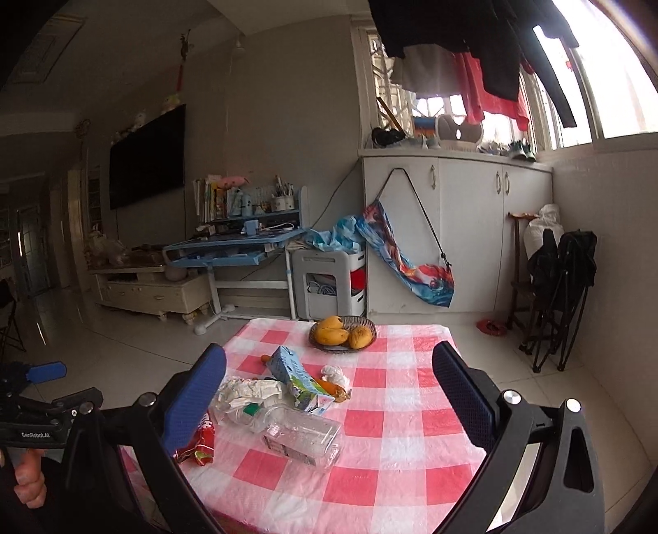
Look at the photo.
Tell me if the spot at pixel x=441, y=143 is farther away than the spot at pixel x=186, y=226. Answer yes or no. Answer: No.
How much further from the lens than the spot at pixel x=390, y=141 is the spot at pixel x=183, y=196? Answer in a sentence. Answer: Seen from the camera, the spot at pixel x=183, y=196 lies further off than the spot at pixel x=390, y=141 by about 0.35 metres.
Compute the depth of the spot at pixel x=401, y=73 in camera coordinates. Answer in a sentence. Answer: From the viewpoint of this photo, the spot at pixel x=401, y=73 is 1.06 metres away.
What's the depth to the spot at pixel x=155, y=229? Answer in a sentence. Answer: The camera depth at the spot at pixel x=155, y=229 is 1.86 metres.
